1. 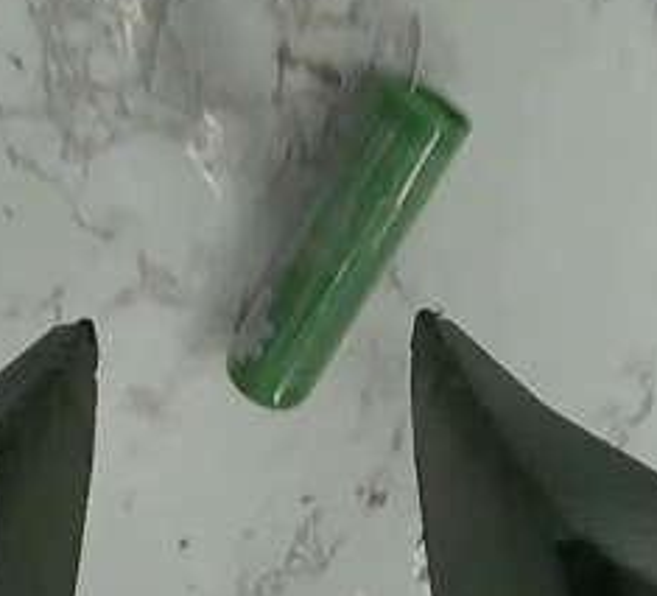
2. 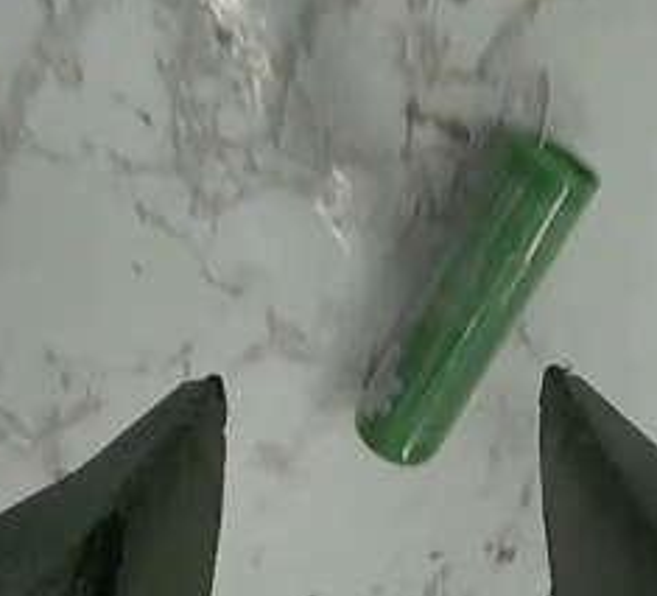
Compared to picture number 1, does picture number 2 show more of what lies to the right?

no

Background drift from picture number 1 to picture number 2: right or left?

right

